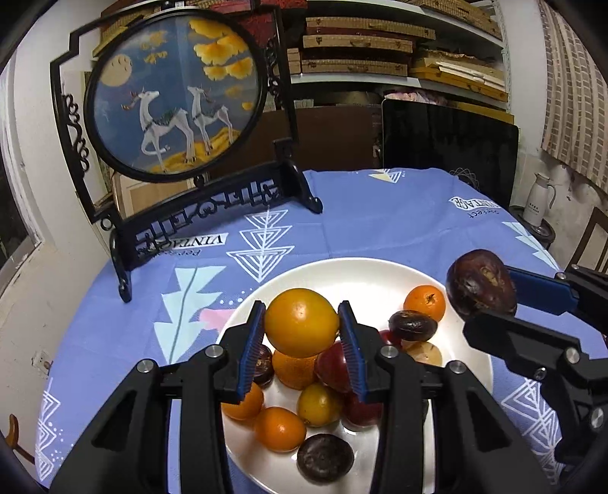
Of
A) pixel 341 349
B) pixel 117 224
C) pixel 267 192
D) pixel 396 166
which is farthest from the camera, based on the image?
pixel 396 166

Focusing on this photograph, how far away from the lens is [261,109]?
343 millimetres

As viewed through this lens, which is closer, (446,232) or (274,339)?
(274,339)

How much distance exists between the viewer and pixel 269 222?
425mm

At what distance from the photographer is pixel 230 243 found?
1.244 feet

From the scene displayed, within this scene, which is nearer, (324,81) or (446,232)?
(446,232)

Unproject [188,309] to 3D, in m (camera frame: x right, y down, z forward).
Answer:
(-0.145, 0.077, 0.270)

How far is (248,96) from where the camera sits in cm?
32.3

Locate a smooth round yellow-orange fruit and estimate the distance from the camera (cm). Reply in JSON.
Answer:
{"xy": [301, 322], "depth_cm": 10.2}

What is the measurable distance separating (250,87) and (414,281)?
38.0 centimetres

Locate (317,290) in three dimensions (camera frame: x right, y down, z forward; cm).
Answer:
(1.9, 4.5, 26.0)

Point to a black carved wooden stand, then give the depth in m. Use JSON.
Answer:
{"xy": [177, 95], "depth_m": 0.261}

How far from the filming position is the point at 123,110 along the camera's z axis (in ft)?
0.731

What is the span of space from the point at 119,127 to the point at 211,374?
0.369 m

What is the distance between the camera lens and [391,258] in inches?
12.38

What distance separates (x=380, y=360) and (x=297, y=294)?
2.05 inches

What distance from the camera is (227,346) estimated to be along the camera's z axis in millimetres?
83

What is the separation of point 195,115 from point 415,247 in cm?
40.0

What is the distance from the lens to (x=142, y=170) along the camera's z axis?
287 mm

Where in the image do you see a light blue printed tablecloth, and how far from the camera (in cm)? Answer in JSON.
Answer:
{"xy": [380, 213], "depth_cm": 41.1}
